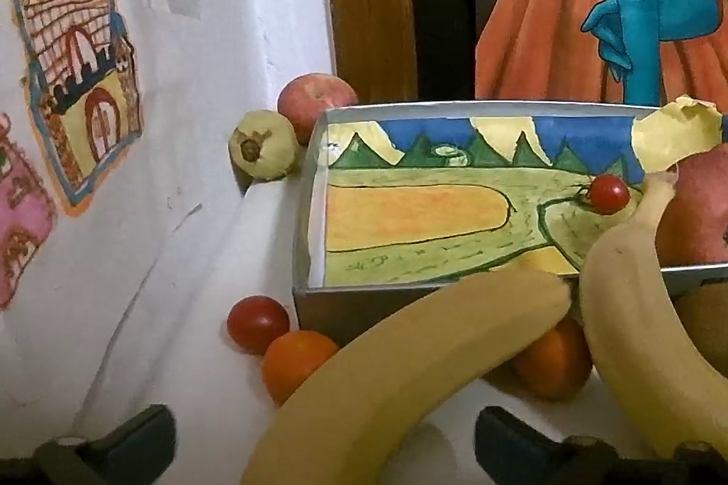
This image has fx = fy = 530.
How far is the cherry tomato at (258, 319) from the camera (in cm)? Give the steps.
Physical span ≈ 2.5 cm
Opposite edges: (234, 342), (278, 302)
Span in pixels = √((278 − 234)² + (342 − 302)²) = 59 px
Depth = focal length × physical span ÷ span in pixels = 530 × 2.5 ÷ 59 = 22.5 cm
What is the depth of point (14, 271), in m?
0.13
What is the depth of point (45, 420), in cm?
13.5
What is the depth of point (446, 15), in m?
0.63
